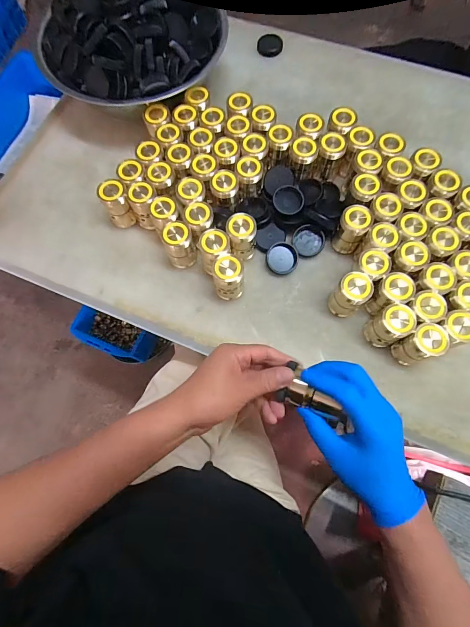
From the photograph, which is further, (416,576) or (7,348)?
(7,348)

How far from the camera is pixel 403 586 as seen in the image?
306 mm

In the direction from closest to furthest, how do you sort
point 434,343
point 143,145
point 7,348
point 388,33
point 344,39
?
1. point 434,343
2. point 143,145
3. point 7,348
4. point 388,33
5. point 344,39

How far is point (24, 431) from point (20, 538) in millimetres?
1020

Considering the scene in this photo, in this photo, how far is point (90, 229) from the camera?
1.548ft

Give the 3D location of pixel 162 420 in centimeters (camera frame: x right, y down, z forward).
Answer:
(-6.9, 10.2, 30.9)

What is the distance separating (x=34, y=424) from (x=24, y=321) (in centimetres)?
40.2

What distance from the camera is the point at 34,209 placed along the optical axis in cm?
48.6

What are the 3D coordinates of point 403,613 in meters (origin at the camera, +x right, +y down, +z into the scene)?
(0.161, 0.286, 0.309)

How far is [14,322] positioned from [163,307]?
111.6cm

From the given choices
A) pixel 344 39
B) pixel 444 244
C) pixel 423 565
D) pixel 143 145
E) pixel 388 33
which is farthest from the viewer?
pixel 344 39

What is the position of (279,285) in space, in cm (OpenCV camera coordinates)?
(6.1, -3.9, 44.7)

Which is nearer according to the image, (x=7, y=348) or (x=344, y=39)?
(x=7, y=348)

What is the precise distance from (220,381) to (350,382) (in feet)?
0.403

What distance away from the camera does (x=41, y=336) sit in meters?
1.266

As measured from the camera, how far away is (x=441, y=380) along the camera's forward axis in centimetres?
41.3

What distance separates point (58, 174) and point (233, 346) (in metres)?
0.402

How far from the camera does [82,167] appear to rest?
20.01 inches

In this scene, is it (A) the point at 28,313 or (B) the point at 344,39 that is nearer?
(A) the point at 28,313

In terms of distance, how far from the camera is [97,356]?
1.182m

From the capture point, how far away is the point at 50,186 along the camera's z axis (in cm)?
49.8

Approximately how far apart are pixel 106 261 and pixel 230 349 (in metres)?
0.233

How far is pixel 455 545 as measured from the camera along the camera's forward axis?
353mm
